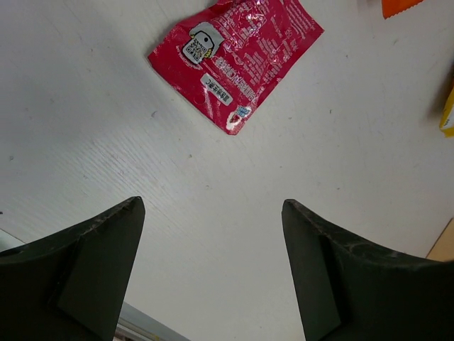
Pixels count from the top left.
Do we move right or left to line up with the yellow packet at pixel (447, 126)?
Pretty sure it's right.

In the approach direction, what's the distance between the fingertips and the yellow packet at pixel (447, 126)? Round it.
It's 0.14 m.

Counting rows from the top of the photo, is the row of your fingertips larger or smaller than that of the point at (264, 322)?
The row number is smaller for the fingertips.

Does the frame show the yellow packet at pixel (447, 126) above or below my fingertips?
The yellow packet at pixel (447, 126) appears above the fingertips in the frame.

